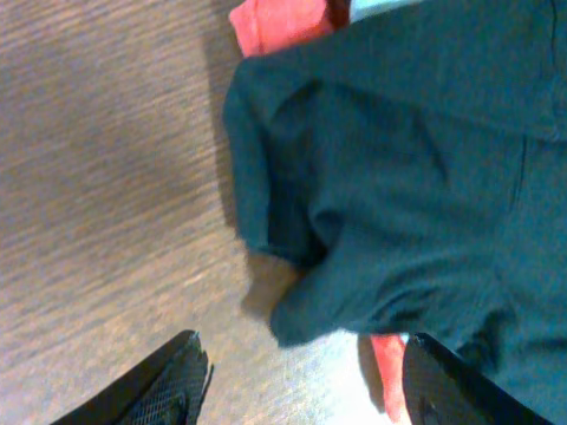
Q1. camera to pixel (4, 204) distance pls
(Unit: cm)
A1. About 14.7 cm.

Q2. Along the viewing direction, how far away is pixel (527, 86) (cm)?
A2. Depth: 13.4 cm.

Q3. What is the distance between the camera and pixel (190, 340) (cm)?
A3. Estimated at 8.9 cm.

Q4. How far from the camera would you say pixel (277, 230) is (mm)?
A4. Depth: 154 mm.

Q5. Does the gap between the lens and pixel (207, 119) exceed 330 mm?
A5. nope

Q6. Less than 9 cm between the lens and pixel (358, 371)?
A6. nope

